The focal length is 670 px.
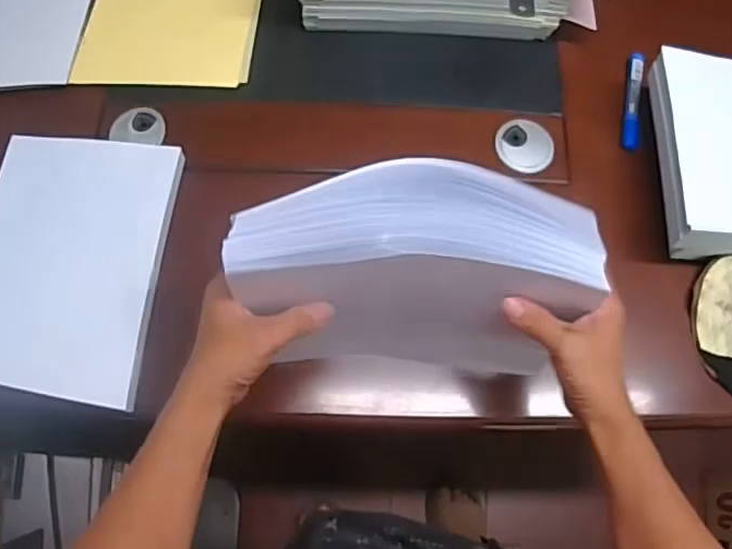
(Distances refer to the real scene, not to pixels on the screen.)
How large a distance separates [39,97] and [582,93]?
657mm

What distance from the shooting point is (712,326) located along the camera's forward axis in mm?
659

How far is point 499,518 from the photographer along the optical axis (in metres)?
1.309

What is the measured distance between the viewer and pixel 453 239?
0.463 metres

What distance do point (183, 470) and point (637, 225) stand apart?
53.9 cm

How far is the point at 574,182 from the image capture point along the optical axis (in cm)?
71.3

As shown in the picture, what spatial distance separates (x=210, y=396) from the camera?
0.478 metres

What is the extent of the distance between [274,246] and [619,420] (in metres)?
0.282

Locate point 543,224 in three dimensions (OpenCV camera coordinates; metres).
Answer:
(0.125, -0.035, 0.460)

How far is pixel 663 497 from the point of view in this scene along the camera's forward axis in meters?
0.426

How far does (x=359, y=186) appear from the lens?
46.3cm

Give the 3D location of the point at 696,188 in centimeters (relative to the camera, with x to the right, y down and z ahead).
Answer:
(32.9, -8.7, 60.6)

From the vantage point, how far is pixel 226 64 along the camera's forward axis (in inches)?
28.91

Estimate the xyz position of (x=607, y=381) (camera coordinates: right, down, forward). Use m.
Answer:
(0.180, 0.080, 0.473)

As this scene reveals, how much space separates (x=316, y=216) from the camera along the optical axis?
463mm
